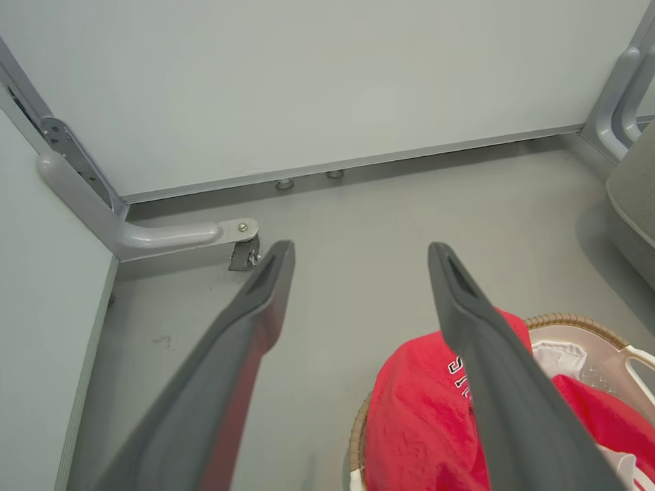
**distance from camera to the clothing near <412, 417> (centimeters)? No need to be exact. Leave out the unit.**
25

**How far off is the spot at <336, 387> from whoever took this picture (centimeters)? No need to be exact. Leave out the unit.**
44

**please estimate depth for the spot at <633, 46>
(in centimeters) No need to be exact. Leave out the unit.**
53

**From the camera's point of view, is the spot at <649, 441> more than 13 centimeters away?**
Yes

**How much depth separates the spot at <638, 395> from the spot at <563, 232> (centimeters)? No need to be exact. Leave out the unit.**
28

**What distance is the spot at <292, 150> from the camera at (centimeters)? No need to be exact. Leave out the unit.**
58

